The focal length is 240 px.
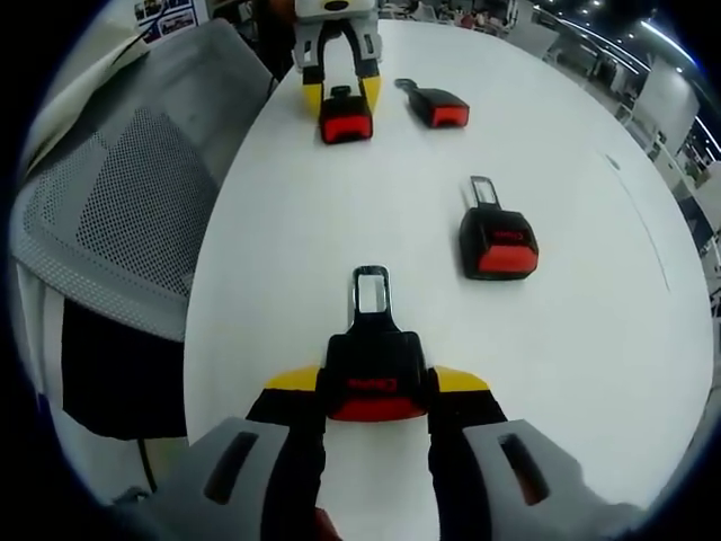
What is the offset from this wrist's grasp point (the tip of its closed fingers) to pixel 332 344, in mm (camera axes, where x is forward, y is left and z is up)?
(1, 23, 22)

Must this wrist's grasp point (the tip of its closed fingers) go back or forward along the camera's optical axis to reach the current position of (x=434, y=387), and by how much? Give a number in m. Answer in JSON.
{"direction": "back", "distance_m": 0.036}

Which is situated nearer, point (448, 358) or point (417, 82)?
point (448, 358)

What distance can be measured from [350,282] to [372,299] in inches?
0.80

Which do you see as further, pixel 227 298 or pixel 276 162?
pixel 276 162

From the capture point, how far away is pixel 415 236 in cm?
17.5

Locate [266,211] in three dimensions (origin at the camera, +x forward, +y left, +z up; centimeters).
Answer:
(18.7, 8.6, 5.1)

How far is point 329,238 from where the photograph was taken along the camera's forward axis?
17.4 cm

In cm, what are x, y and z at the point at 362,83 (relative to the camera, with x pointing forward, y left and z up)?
(20.5, 0.6, 20.6)

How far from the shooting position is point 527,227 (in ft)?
0.455

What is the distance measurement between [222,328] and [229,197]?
0.127 m

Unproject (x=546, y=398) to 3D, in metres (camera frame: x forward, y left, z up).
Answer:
(0.118, -0.129, -0.092)

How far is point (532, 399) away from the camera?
0.119m

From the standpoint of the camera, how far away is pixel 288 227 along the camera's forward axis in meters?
0.179

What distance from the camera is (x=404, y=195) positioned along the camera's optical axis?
0.192 metres

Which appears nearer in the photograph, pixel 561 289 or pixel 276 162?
pixel 561 289

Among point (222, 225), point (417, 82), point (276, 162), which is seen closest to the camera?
point (222, 225)

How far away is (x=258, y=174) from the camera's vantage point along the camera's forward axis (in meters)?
0.209

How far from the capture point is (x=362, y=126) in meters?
0.199

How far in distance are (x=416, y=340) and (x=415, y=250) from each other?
69 mm

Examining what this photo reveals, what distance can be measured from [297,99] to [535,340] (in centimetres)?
41.2

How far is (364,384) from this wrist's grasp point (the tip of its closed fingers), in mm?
21

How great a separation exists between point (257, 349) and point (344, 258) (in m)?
0.086

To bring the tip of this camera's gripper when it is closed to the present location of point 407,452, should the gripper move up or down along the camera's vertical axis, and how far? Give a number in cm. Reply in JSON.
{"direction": "down", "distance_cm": 4.6}

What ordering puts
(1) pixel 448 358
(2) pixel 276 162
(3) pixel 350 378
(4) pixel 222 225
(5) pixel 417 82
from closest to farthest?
(3) pixel 350 378, (1) pixel 448 358, (4) pixel 222 225, (2) pixel 276 162, (5) pixel 417 82

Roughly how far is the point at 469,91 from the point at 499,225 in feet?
1.101

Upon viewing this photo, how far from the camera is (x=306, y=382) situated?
9.1 cm
